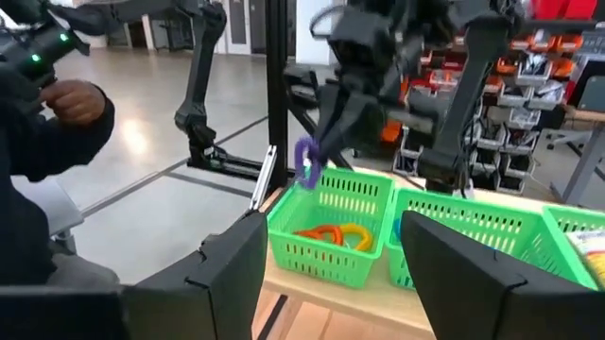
Query: Am I right that the spot at pixel (x=439, y=245) is closer to the camera than the spot at pixel (x=575, y=36), or not?
Result: Yep.
Query: Estimate how far from the lens the spot at pixel (x=193, y=88) is.
Result: That's 0.75 m.
Query: Based on this photo, what's the distance between the spot at pixel (x=561, y=190) and the spot at pixel (x=193, y=88)?
Result: The distance is about 2.73 m.
